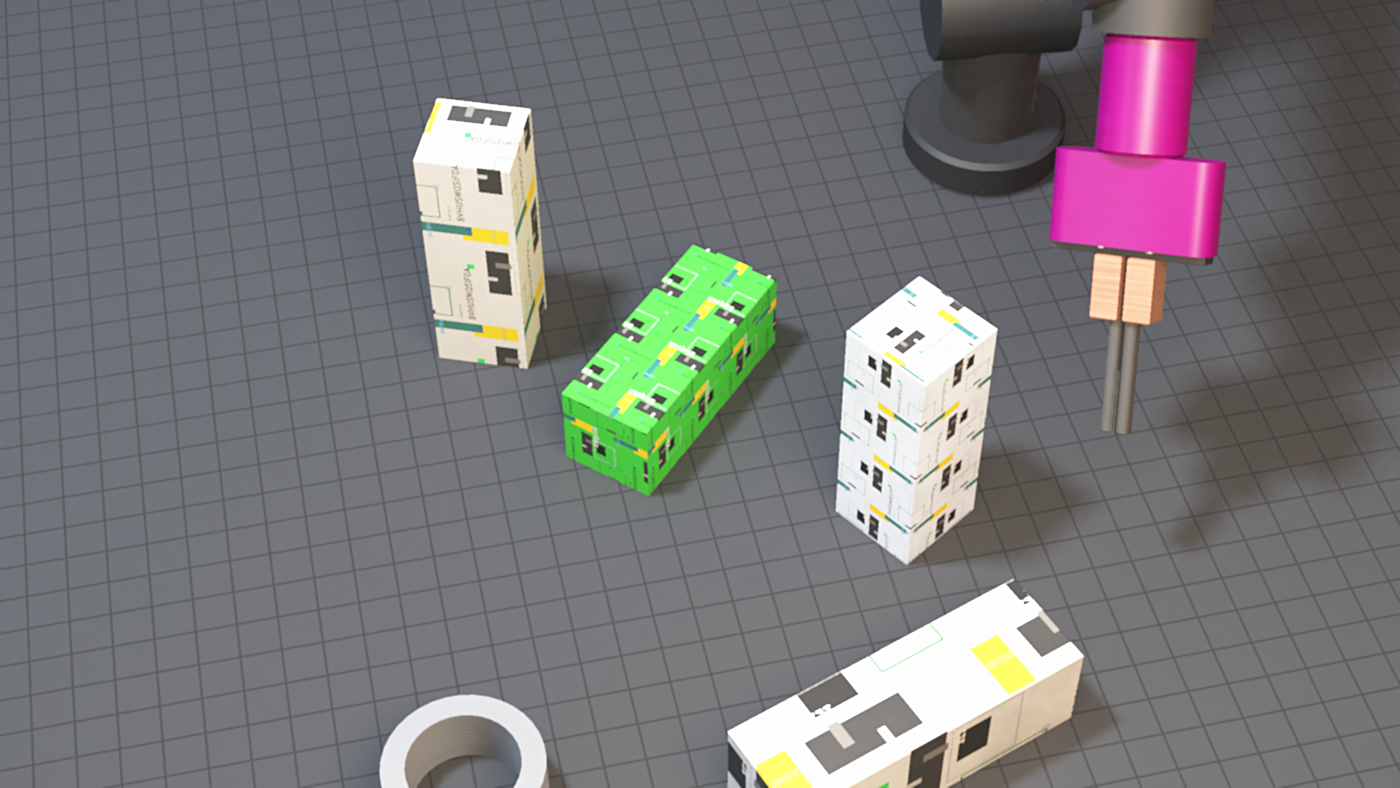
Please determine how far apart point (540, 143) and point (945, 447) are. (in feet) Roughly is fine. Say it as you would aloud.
Two feet
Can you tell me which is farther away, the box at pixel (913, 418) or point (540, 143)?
Point (540, 143)
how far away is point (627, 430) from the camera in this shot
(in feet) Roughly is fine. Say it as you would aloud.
Five feet
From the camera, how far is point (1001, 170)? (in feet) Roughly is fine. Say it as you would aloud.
Six feet
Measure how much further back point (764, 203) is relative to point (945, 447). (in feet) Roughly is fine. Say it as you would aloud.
One foot
